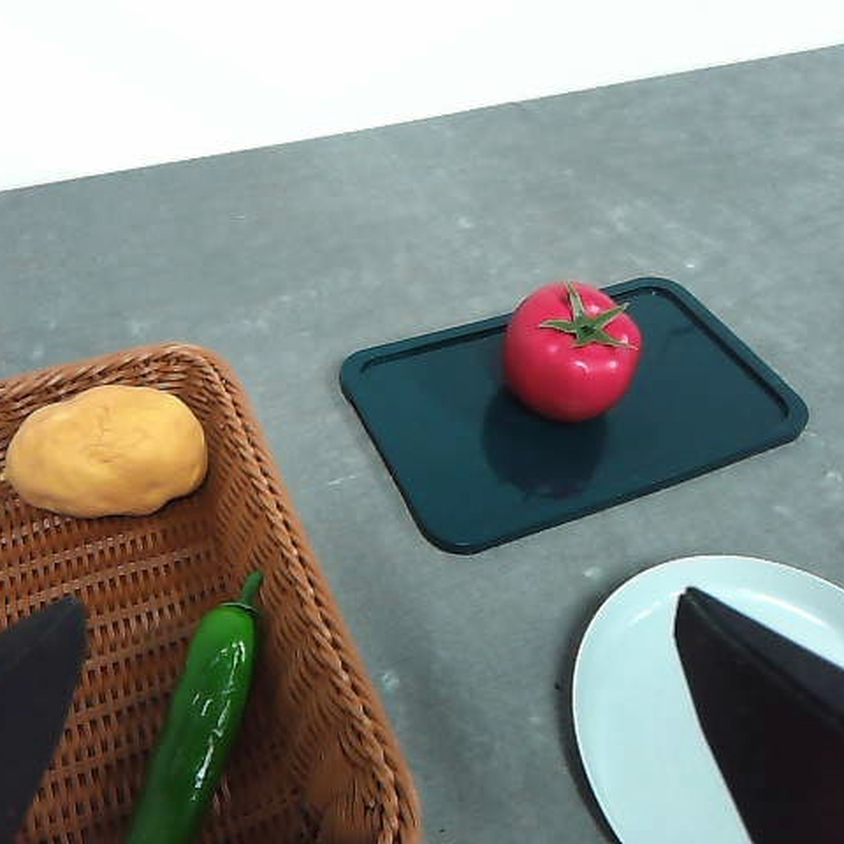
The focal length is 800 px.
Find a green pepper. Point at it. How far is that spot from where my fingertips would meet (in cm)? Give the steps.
Where the fingertips would meet: at (390, 615), depth: about 12.3 cm
Green pepper: at (206, 713), depth: about 32.8 cm
Ahead = object depth - fingertip depth = 32.8 - 12.3 = 20.5 cm
Right of the fingertips: about -7.4 cm
Down from the fingertips: about 8.9 cm
Straight-line distance = sqrt(ahead^2 + right^2 + down^2) = sqrt(20.5^2 + (-7.4)^2 + 8.9^2) = 23.5 cm
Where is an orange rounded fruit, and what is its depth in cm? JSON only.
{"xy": [106, 449], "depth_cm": 38.4}
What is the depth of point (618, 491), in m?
0.467
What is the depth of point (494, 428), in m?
0.500
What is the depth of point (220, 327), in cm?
55.6
